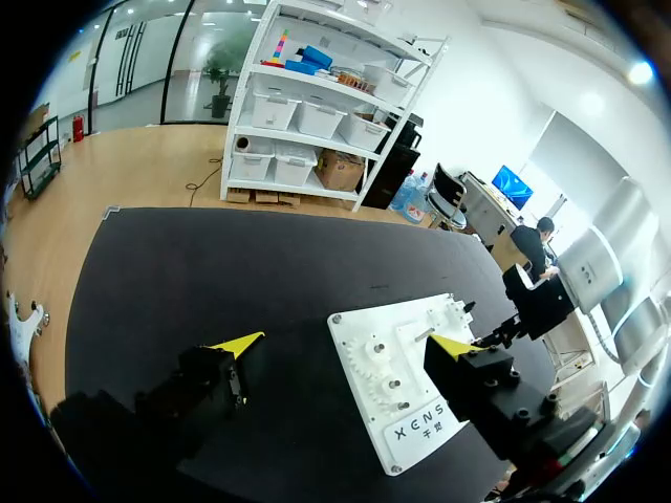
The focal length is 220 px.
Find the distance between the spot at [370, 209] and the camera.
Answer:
It's 1.95 m away.
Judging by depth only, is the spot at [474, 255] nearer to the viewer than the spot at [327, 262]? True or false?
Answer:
false
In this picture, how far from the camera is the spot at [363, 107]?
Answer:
1.53 m from the camera.
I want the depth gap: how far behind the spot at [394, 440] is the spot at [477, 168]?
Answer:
Roughly 2.31 m farther from the camera.
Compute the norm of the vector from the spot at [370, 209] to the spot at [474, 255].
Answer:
They're about 1.34 m apart.
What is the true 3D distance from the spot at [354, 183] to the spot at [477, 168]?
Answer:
Straight line: 2.07 m.
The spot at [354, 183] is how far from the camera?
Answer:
I'd say 1.67 m.
